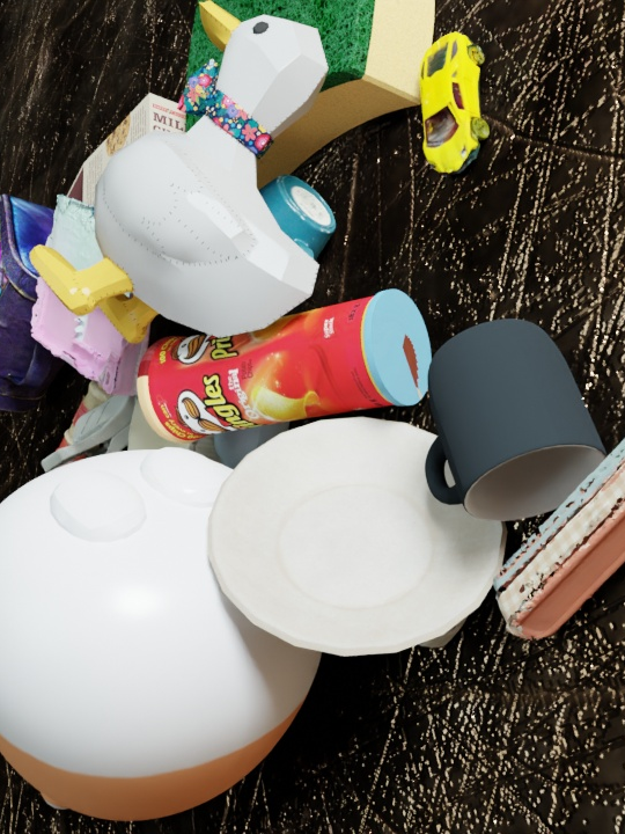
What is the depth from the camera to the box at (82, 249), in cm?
104.2
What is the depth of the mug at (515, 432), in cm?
64.3
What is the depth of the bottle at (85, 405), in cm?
116.0
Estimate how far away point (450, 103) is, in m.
0.750
